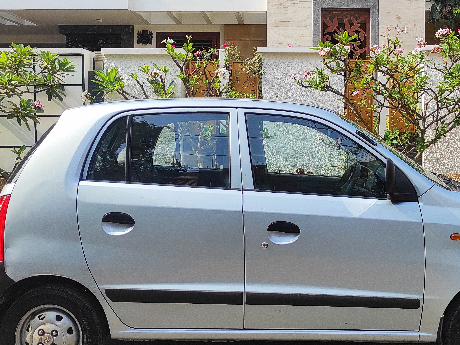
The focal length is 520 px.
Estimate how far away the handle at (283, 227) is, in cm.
270.5
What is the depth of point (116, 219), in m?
2.73
